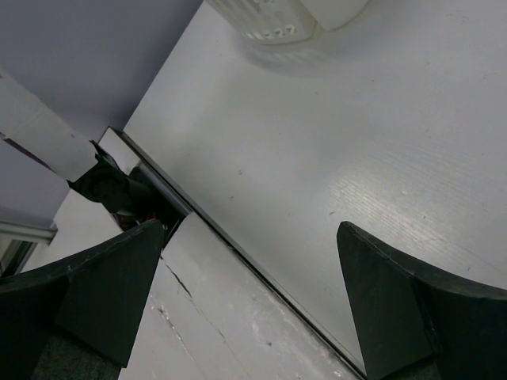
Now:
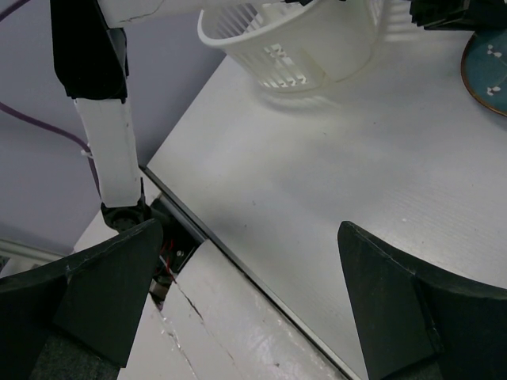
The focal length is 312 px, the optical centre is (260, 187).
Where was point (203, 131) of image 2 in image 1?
[181, 90]
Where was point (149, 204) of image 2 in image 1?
[127, 173]
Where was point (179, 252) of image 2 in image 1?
[163, 226]
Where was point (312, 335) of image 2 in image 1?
[305, 313]
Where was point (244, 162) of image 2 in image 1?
[228, 126]
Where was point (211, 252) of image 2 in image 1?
[197, 225]
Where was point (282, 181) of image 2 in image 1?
[270, 148]
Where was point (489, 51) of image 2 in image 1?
out of view
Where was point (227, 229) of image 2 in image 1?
[213, 201]
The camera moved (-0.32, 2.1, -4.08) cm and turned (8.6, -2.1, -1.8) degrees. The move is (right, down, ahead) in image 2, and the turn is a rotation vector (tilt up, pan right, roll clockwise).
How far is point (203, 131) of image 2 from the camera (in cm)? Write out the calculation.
Same point in image 1: (181, 90)
Lens distortion: small
Corrected for the turn = (181, 90) rotated by (-8.6, 2.1, 1.8) degrees = (198, 138)
Parallax in y = 138 − 131 = 7 px, too small to triangulate
Depth ≈ 70.2 cm
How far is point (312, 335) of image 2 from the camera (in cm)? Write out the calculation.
Same point in image 1: (305, 313)
Lens distortion: small
Corrected for the turn = (305, 313) rotated by (-8.6, 2.1, 1.8) degrees = (316, 374)
Parallax in y = 374 − 335 = 39 px
Pixels from centre = 374 − 187 = 187 px
Depth = (focal length × move down − pixels from centre × move ahead) ÷ parallax = (312 × 2.1 − 187 × (-4.08)) ÷ 39 = (655.2 − (-762.96)) ÷ 39 = 1418.16 ÷ 39 = 36.4 cm
